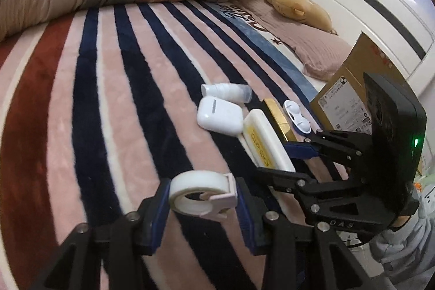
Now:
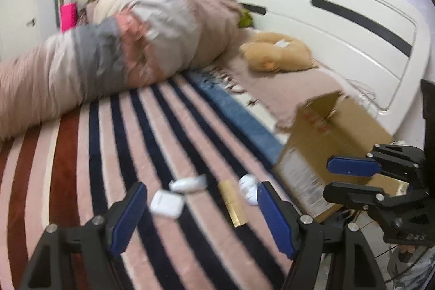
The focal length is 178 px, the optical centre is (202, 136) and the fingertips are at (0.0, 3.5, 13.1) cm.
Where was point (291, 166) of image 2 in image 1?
[337, 101]
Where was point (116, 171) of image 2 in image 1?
[117, 68]
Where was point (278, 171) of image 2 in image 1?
[316, 106]
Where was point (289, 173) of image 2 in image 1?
[334, 108]
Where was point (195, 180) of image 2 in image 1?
[241, 87]
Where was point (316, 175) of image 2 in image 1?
[366, 113]
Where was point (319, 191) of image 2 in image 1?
[368, 130]
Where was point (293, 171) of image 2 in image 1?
[338, 106]
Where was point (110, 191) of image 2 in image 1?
[105, 90]
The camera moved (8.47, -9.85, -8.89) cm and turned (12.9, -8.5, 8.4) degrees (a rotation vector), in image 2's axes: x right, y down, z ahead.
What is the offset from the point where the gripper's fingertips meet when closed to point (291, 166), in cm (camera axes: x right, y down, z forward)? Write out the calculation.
Match in image 1: (337, 101)
Lens distortion: too large to triangulate
Depth by eye: about 29.1 cm
Right of the camera: about 16.2 cm
Down from the camera: about 5.5 cm
Offset = (right, down, depth) - fingertips = (16.2, 5.5, 29.1) - (0.0, 3.5, 13.1) = (16.2, 2.0, 16.0) cm
Between the fingers? no
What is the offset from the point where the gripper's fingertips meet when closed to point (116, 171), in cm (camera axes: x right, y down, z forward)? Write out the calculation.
Match in image 1: (117, 68)
Lens distortion: too large to triangulate
Depth by eye: about 32.7 cm
Right of the camera: about -17.5 cm
Down from the camera: about 7.1 cm
Offset = (right, down, depth) - fingertips = (-17.5, 7.1, 32.7) - (0.0, 3.5, 13.1) = (-17.5, 3.6, 19.6) cm
Between the fingers? no
